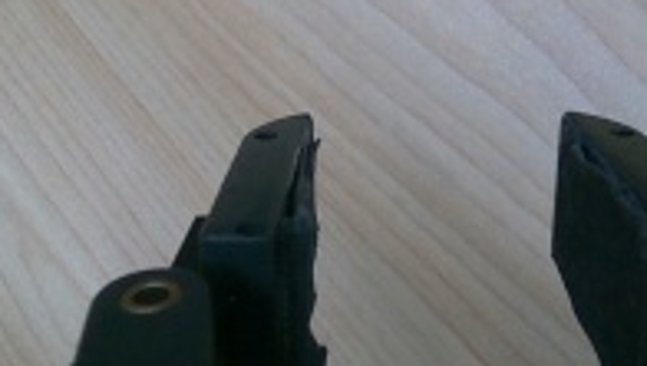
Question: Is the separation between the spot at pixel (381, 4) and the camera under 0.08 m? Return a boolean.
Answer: false

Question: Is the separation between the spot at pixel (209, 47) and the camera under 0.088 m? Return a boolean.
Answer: false

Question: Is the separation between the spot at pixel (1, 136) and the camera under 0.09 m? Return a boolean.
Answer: false

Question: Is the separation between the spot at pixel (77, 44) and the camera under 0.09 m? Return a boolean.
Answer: false

